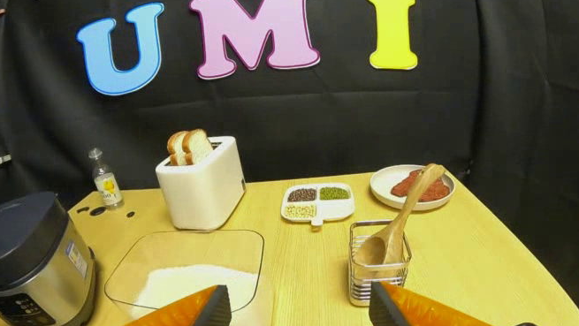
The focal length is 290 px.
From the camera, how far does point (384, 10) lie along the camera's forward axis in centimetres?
72.9

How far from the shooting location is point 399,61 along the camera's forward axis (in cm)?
79.0

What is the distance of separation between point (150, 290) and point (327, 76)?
755 mm

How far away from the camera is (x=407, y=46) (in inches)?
30.42

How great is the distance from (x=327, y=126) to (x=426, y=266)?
0.568 metres

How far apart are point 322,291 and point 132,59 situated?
2.863 ft

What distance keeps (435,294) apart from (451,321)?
31.9cm

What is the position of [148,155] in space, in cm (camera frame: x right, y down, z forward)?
(-46.6, -2.7, 85.9)

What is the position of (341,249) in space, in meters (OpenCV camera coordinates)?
(0.091, 0.174, 0.474)

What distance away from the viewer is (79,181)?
0.831 metres

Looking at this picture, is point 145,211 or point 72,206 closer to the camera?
point 145,211

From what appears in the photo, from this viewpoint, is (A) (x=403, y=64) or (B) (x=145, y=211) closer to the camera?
(B) (x=145, y=211)

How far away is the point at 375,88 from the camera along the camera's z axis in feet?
2.676

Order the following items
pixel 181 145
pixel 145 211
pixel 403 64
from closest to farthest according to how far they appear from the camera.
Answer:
pixel 181 145
pixel 145 211
pixel 403 64

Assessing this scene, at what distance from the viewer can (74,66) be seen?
0.687 m

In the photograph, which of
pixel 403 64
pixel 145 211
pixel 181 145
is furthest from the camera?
pixel 403 64

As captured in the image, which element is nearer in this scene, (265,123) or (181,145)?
(181,145)

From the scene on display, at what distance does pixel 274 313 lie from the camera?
1.144 ft

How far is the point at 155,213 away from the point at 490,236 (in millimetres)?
778

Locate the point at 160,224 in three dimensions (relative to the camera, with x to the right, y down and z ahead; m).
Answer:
(-0.311, 0.168, 0.618)

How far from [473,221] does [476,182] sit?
1.748 ft

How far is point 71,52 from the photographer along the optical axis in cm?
66.3

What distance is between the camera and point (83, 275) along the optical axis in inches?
13.16
